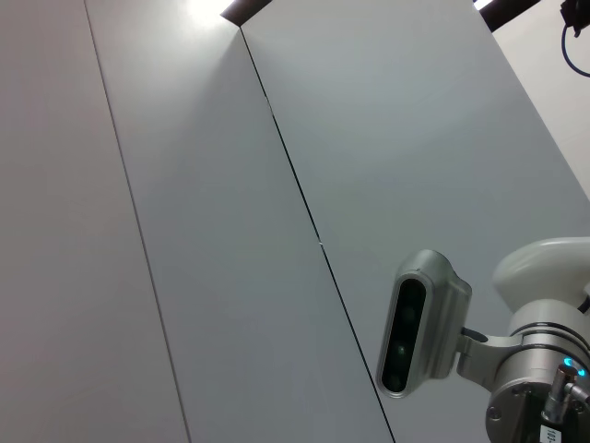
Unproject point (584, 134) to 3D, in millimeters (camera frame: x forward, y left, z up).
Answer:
(1404, -730, 222)

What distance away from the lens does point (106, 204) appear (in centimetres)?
64.3

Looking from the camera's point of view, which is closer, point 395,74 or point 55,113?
point 55,113

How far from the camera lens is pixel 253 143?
38.50 inches

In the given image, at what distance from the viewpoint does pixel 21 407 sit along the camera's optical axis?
1.525 feet

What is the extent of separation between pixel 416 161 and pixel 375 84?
0.161 m

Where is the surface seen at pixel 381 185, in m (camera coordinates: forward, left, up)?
(0.943, -0.155, 0.064)

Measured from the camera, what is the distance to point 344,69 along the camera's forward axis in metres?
1.009

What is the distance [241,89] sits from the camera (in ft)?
3.396

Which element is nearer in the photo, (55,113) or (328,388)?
(55,113)

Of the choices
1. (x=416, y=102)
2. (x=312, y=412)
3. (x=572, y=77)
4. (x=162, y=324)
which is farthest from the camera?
(x=572, y=77)

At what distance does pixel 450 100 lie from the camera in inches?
35.31

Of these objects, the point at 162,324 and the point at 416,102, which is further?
the point at 416,102

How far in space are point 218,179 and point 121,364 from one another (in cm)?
35.7

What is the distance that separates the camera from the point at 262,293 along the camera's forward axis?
31.45 inches

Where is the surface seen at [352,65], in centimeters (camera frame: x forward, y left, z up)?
(100.1, -11.3, 28.1)

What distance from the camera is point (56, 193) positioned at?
0.595 m

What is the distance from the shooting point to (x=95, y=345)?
547mm

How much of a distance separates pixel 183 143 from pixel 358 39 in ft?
1.287

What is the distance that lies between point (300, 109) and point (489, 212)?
1.302ft

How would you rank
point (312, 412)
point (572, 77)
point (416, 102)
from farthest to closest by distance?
point (572, 77), point (416, 102), point (312, 412)

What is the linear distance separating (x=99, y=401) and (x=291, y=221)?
1.645 ft

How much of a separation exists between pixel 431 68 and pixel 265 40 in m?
0.356
